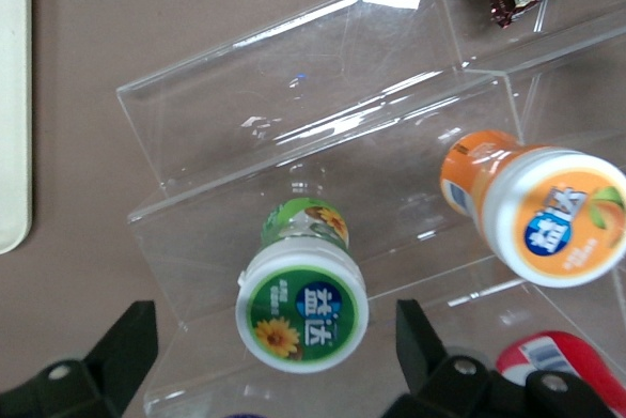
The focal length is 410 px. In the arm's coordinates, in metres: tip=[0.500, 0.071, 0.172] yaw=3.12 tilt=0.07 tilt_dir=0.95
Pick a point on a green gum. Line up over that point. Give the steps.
Green gum: at (303, 299)
Going straight down, the gripper lands at: (282, 291)
Error right in the picture ~ 0.008 m
Error up in the picture ~ -0.004 m
Picture right, in the arm's axes = (cos(yaw), sin(yaw)) = (cos(3.12), sin(3.12)) = (-1.000, 0.022)
Picture up, in the arm's axes = (-sin(yaw), cos(yaw)) = (-0.022, -1.000)
Move = error right * picture right + error up * picture up = 0.008 * (-1.000, 0.022) + (-0.004) * (-0.022, -1.000) = (-0.008, 0.004) m
New position = tip + move = (0.500, 0.071) + (-0.008, 0.004) = (0.492, 0.075) m
Distance to move = sqrt((-0.008)**2 + 0.004**2) = 0.009 m
Lined up already (within 0.02 m)? 0.009 < 0.02, so yes
